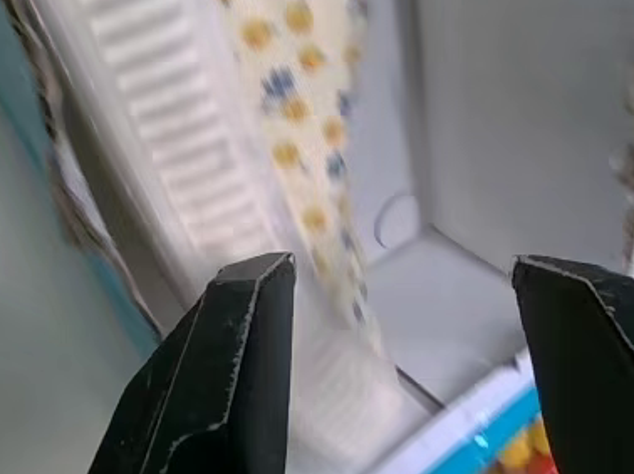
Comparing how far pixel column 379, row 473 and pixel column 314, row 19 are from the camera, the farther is pixel column 379, row 473.
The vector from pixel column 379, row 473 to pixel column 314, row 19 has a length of 12.9cm.
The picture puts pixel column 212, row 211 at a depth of 11.9cm.
